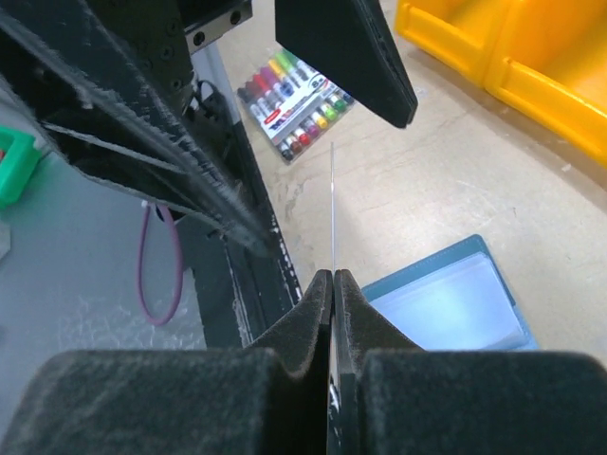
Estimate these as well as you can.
> How much farther away does the point at x=466, y=300 sit than the point at x=93, y=83?
A) 14.4 inches
B) 3.2 inches
C) 6.8 inches
D) 30.6 inches
C)
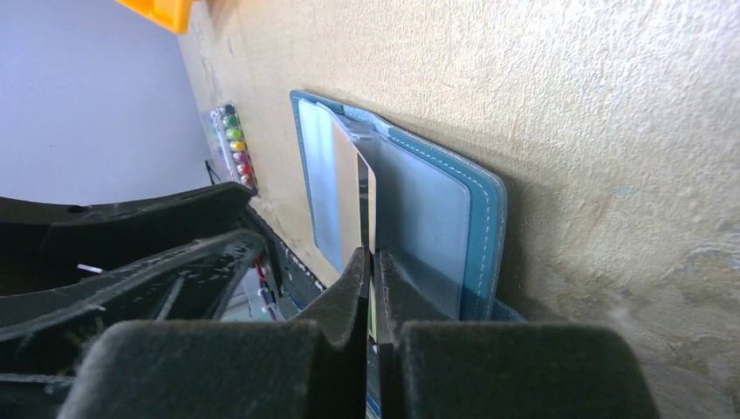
> How much farther away does the point at x=342, y=78 sit than the point at x=600, y=22?
A) 0.5 inches
B) 3.8 inches
C) 1.0 inches
D) 1.9 inches
B)
